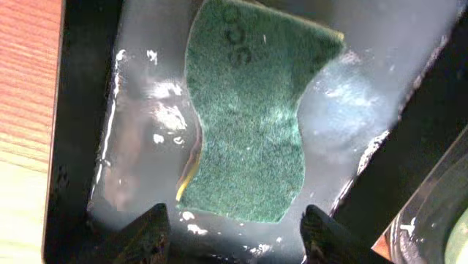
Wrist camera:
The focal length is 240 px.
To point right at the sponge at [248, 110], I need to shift 0.01m to the right and 0.03m up.
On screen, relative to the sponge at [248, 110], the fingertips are lower.
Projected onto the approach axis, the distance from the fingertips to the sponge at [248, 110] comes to 0.05m.
